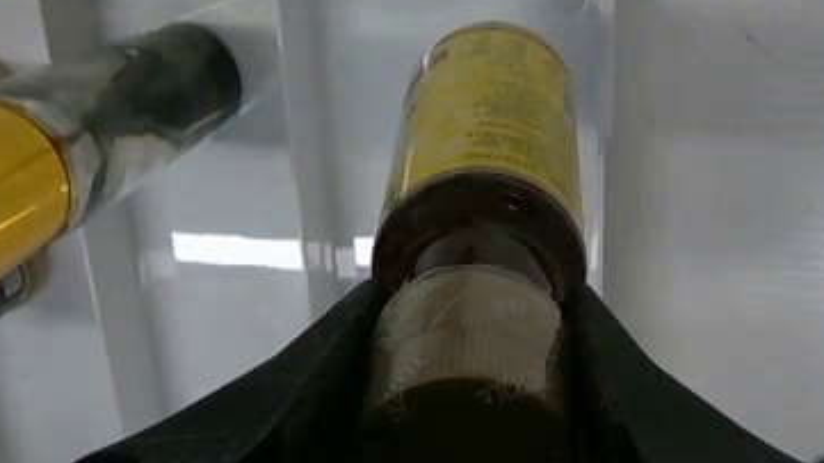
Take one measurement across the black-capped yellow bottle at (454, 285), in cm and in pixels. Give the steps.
Physical size ≈ 3.1 cm
Edges: (378, 282), (572, 292)
Size in the image = √((572 - 378)² + (292 - 282)²) = 194 px
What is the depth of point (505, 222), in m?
0.142
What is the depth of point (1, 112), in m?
0.206
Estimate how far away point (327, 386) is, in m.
0.103
